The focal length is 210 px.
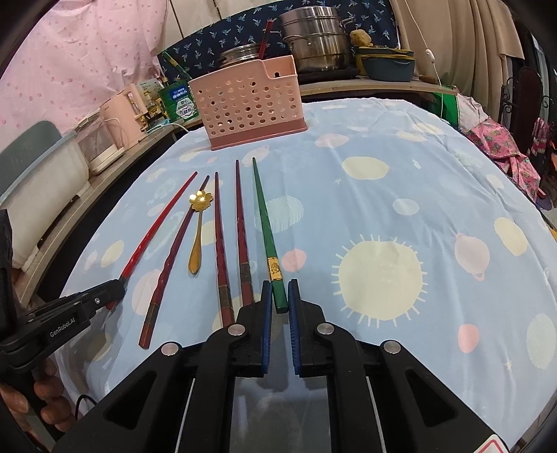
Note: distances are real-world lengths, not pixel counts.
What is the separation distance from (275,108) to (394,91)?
0.567 m

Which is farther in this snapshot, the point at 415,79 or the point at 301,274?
the point at 415,79

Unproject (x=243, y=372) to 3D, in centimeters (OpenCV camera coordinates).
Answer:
(-1.3, 4.9, 6.5)

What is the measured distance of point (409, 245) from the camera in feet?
0.456

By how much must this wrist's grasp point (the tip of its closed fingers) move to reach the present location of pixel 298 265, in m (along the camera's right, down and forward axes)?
(0.012, -0.015, 0.024)

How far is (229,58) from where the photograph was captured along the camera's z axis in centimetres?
73.9

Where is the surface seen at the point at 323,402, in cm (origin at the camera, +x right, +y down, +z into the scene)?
(2.2, 8.7, 8.5)

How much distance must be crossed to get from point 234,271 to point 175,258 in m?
0.071

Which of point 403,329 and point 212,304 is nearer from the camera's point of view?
point 403,329

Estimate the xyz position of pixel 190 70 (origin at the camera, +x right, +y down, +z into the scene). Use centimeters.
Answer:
(-57.0, -103.7, 98.7)

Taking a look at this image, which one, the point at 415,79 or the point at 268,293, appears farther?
the point at 415,79

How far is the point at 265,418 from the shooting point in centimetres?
8.3

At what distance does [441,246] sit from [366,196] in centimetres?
8.3

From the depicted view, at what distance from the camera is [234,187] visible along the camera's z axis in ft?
0.825

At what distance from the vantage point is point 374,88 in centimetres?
54.7

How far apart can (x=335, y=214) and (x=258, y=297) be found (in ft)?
0.306

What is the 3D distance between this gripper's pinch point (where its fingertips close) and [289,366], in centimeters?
4.5

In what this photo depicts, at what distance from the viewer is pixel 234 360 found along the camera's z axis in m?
0.065

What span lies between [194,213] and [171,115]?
29.46 inches

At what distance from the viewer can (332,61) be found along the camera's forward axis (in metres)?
0.658

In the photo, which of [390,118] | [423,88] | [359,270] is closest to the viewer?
[359,270]

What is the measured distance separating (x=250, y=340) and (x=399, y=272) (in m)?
0.107

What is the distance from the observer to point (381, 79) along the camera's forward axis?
23.83 inches

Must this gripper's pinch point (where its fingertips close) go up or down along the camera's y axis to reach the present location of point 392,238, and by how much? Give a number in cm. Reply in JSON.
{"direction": "up", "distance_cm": 3.4}

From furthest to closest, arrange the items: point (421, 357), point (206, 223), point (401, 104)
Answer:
point (401, 104), point (206, 223), point (421, 357)

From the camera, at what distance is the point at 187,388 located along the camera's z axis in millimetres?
59

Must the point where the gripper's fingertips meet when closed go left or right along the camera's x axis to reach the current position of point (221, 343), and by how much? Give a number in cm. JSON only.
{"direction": "left", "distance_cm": 2.2}
